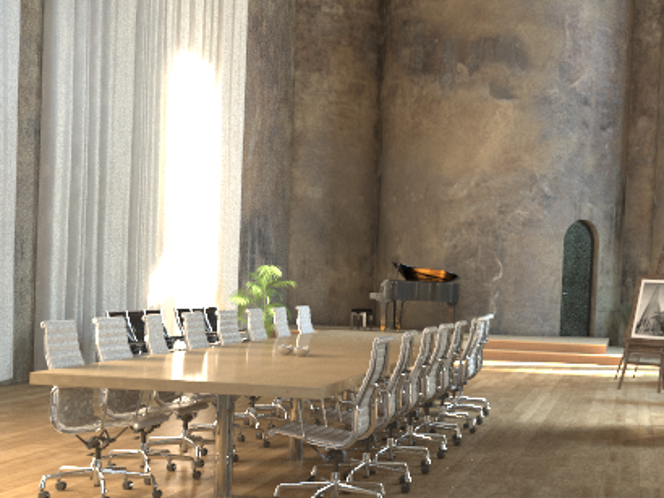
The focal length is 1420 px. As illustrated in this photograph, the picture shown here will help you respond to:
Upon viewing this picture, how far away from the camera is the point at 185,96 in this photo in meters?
21.1

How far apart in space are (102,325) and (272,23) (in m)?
17.8

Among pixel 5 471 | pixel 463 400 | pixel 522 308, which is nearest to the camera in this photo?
pixel 5 471

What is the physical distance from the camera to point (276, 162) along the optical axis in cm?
2692

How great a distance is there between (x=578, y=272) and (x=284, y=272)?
5.71 meters

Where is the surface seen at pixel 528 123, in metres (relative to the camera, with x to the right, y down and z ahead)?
(3.73, -2.37, 26.98)

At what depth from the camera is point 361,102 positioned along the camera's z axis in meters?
28.9

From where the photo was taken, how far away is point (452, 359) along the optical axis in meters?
11.9

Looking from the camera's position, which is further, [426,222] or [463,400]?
[426,222]

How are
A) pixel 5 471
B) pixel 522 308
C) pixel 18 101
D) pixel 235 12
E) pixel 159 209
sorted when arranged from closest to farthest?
pixel 5 471, pixel 18 101, pixel 159 209, pixel 235 12, pixel 522 308

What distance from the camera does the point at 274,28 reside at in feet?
87.1

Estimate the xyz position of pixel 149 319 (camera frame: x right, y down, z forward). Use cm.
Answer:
(-124, 49, 1003)

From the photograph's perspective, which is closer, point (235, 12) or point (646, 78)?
point (235, 12)

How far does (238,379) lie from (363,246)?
21076 millimetres

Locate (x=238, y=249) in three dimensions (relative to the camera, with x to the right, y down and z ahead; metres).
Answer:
(-1.53, 0.03, 24.17)

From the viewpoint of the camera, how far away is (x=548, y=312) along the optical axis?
27.0 m

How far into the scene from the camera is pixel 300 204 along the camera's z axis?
2812cm

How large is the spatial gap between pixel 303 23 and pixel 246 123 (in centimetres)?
402

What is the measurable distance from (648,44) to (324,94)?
653cm

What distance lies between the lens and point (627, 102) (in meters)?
28.3

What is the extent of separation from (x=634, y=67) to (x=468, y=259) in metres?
5.34

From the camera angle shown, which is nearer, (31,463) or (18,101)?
(31,463)

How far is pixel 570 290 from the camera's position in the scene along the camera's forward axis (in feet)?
90.0
